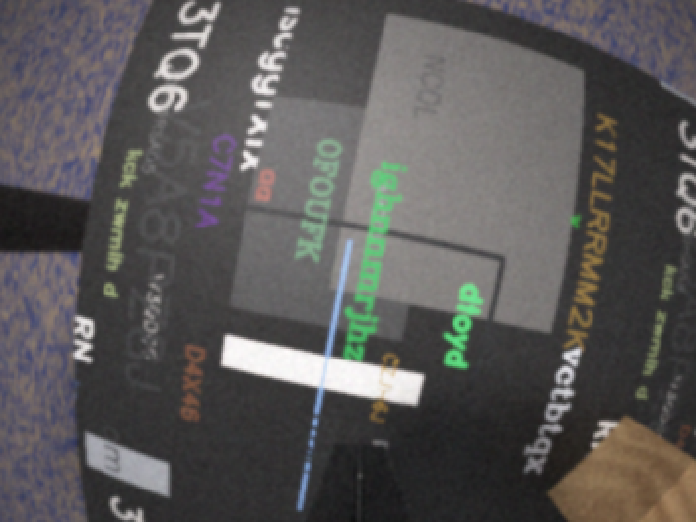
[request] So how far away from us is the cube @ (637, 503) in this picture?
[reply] 3.4 inches
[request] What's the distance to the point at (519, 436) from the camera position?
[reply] 5.0 inches
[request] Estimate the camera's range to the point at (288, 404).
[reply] 5.1 inches
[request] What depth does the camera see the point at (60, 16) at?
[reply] 35.6 inches
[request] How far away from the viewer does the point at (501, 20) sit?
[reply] 5.0 inches
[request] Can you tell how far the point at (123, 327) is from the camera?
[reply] 5.2 inches
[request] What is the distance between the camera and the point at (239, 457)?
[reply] 5.1 inches
